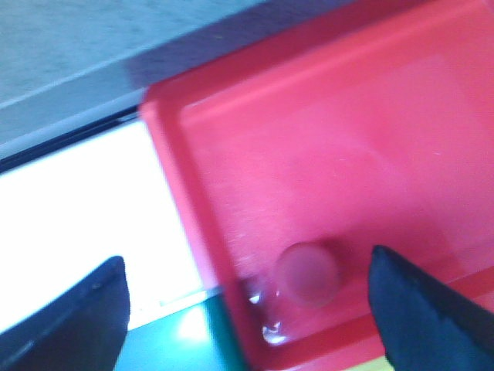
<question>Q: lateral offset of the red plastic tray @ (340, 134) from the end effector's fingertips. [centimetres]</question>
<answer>right by 7.5 cm</answer>
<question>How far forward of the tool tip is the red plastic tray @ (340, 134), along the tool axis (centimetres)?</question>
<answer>20.9 cm</answer>
